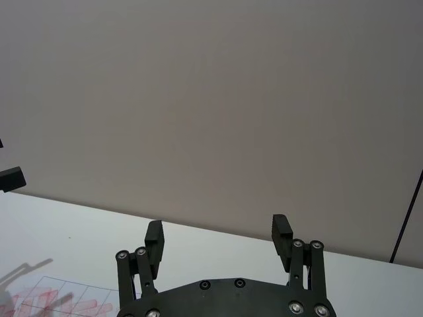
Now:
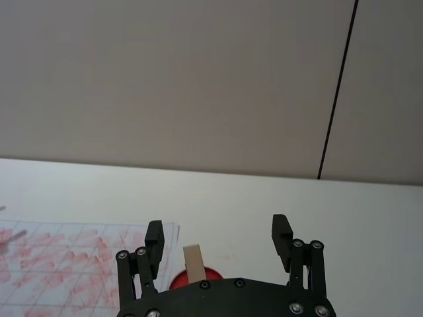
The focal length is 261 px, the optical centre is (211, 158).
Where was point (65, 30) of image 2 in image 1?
[137, 86]
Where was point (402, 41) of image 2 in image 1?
out of view
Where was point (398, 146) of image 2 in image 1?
out of view
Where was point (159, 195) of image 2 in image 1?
[214, 266]
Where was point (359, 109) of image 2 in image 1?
out of view
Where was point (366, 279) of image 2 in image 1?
out of view
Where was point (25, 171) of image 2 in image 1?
[74, 219]
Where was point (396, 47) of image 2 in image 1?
out of view
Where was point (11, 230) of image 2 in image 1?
[56, 293]
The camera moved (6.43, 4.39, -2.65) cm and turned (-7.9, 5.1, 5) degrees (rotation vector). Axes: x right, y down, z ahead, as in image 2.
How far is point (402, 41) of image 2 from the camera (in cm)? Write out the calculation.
Same point in image 1: out of view, so can't triangulate
Estimated depth ≈ 32.5 cm
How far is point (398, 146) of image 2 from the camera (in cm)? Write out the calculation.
Same point in image 1: out of view, so can't triangulate
Estimated depth ≈ 39.6 cm
